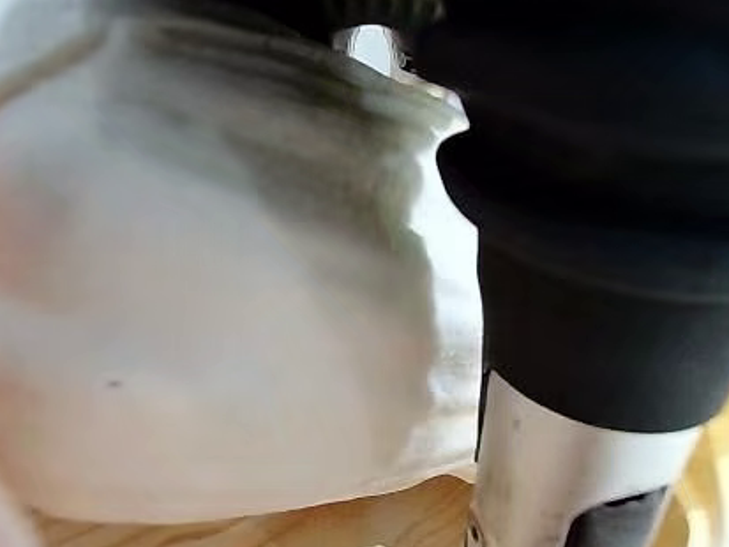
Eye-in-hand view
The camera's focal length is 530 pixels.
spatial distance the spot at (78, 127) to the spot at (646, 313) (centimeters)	10.4
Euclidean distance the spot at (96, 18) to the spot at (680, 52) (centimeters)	9.9
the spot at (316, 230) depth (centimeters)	11.0
